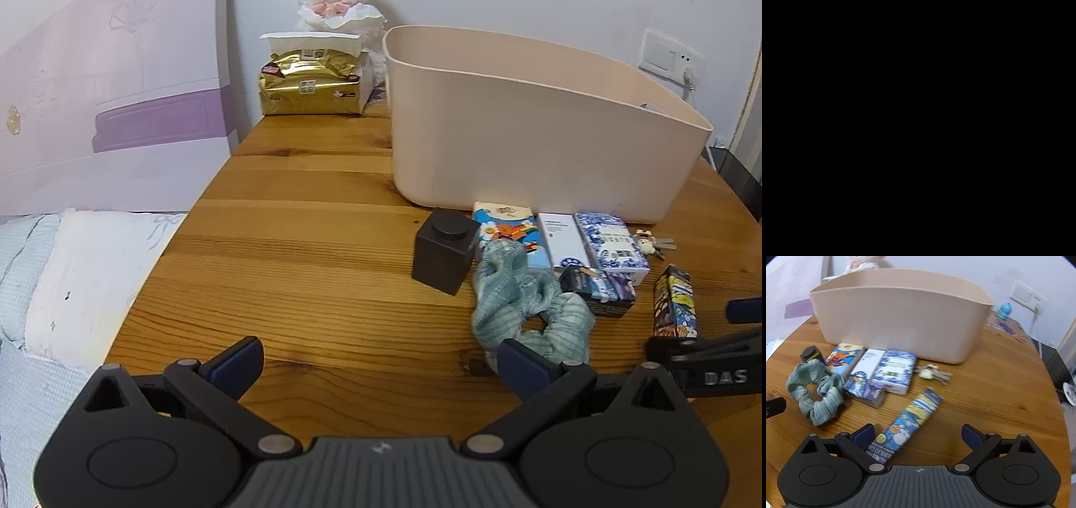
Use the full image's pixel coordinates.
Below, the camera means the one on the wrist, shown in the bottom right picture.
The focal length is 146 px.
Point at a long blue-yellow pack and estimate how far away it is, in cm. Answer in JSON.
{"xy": [905, 427], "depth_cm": 14.3}
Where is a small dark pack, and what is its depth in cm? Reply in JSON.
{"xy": [865, 391], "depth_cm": 16.2}
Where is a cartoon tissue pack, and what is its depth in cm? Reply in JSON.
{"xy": [844, 357], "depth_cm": 19.3}
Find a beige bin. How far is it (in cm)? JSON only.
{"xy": [902, 320], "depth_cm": 16.9}
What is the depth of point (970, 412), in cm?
19.1
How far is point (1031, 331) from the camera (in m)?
0.482
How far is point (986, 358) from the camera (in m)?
0.266
